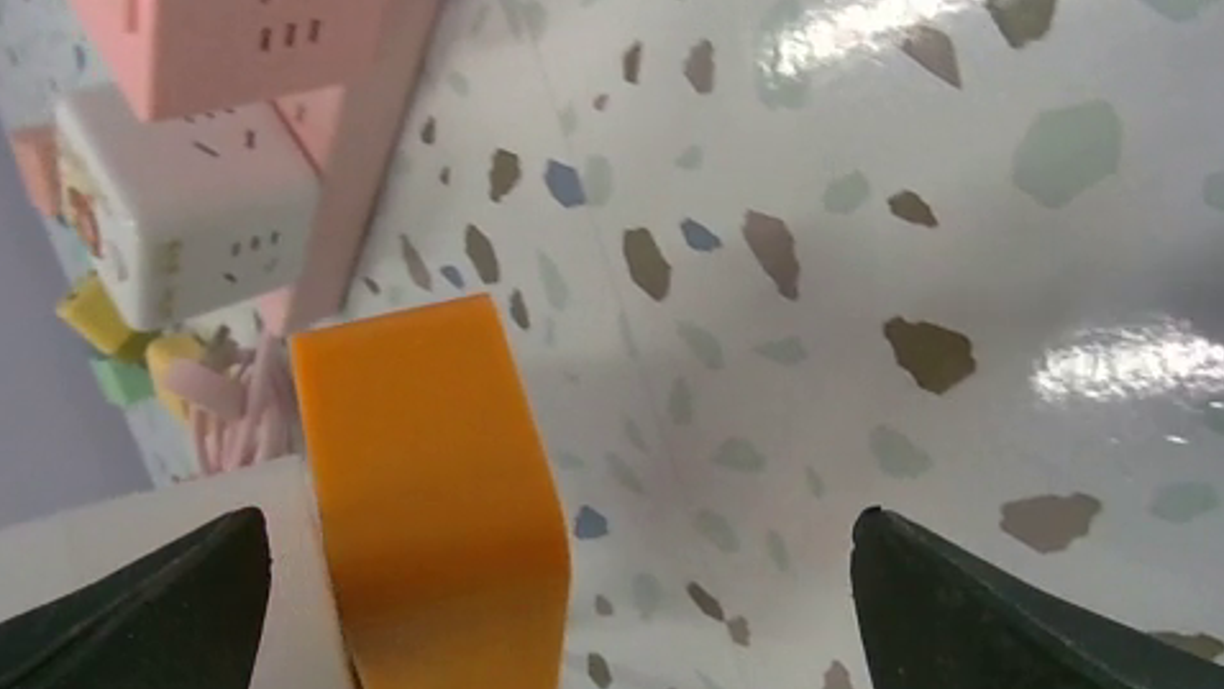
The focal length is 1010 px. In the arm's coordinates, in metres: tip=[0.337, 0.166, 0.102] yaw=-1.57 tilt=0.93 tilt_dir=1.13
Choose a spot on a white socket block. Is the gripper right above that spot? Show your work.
White socket block: at (193, 208)
Spot straight below the gripper: (558, 536)
Gap right in the image ≈ -0.183 m
Gap up in the image ≈ -0.001 m
Image right, in the arm's axes = (cos(yaw), sin(yaw)) = (cos(-1.57), sin(-1.57)) = (0.001, -1.000)
Image up, in the arm's axes = (-sin(yaw), cos(yaw)) = (1.000, 0.001)
Move = gap right * image right + gap up * image up = -0.183 * (0.001, -1.000) + (-0.001) * (1.000, 0.001) = (-0.001, 0.183) m
Goal = tip + move = (0.337, 0.166) + (-0.001, 0.183) = (0.336, 0.349) m
Length of the move = sqrt((-0.001)^2 + 0.183^2) = 0.183 m
Lined up (within 0.02 m)? 0.183 >= 0.02, so no
